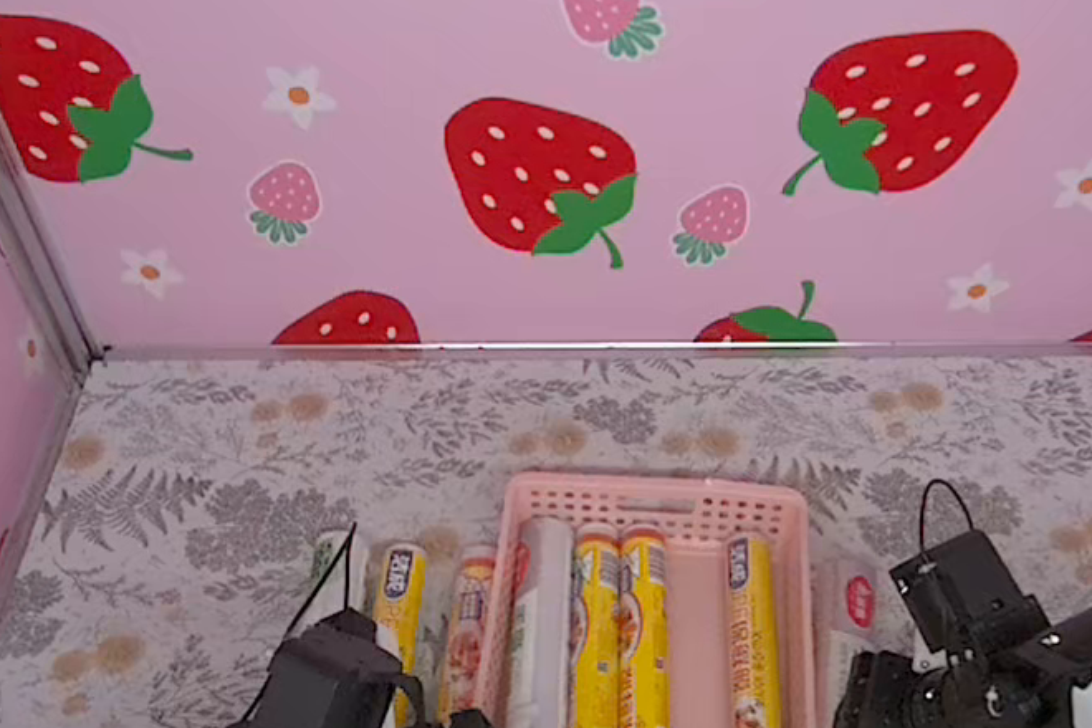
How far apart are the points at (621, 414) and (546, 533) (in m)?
0.19
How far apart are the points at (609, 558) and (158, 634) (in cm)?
39.2
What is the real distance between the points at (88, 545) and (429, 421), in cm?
33.1
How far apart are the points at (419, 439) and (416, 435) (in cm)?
0.6
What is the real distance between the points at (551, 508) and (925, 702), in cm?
38.5
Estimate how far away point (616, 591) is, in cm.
102.0
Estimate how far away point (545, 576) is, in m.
1.02
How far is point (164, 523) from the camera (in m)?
1.11
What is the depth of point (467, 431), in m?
1.17
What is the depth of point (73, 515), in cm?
110.8
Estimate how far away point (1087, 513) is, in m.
1.12
